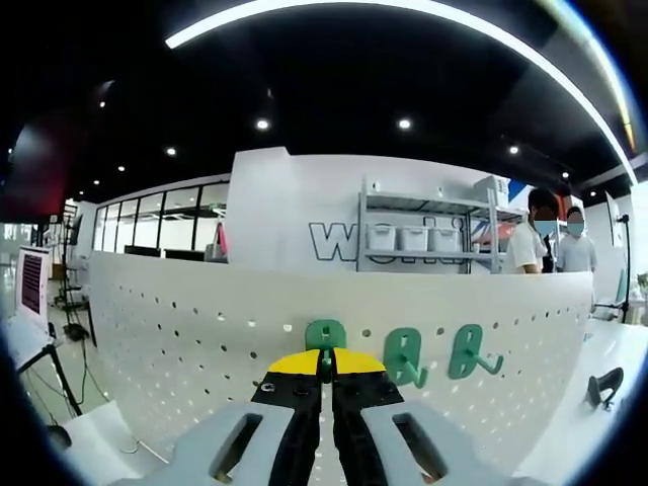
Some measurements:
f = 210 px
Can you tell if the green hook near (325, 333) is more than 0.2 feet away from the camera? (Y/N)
Y
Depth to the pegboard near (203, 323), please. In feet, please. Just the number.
0.5
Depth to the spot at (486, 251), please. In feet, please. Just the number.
6.7
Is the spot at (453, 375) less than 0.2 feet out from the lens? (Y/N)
N
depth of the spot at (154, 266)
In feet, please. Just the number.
0.5
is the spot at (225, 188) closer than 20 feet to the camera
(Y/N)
Y
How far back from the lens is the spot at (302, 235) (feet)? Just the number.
8.5
